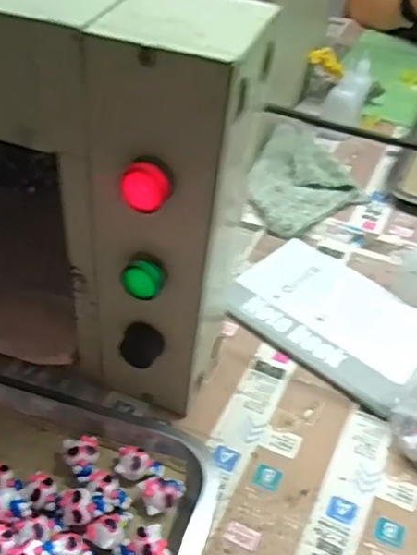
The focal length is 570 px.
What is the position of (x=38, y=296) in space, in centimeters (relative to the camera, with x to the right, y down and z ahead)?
(-17.9, 2.1, 59.4)

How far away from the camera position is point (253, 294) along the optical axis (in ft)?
1.882

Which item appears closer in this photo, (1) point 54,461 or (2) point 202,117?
(2) point 202,117

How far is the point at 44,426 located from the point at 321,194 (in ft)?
1.418

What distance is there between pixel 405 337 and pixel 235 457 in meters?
0.204

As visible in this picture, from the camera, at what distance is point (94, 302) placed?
0.420 m

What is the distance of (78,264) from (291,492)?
0.233m

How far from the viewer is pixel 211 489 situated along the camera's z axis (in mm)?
393

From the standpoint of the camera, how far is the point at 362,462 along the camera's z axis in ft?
1.483

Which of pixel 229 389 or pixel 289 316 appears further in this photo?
pixel 289 316

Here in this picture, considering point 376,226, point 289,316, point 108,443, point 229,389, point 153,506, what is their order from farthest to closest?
point 376,226 → point 289,316 → point 229,389 → point 108,443 → point 153,506

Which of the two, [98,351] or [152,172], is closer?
[152,172]

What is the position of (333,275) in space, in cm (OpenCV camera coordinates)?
(12.4, 0.3, 61.6)

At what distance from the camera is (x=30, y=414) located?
0.452 meters

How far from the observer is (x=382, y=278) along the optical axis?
0.616m

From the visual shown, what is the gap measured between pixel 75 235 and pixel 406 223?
43.9 cm

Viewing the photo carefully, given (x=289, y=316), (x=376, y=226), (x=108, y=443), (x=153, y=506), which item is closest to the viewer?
(x=153, y=506)

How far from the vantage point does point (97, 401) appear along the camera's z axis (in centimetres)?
46.5

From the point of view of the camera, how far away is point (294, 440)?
1.501ft

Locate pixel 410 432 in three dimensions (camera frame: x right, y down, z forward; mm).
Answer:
(161, 126, 465)

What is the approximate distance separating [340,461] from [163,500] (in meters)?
0.151

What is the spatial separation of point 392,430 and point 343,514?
0.093 m

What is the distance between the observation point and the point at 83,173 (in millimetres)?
361
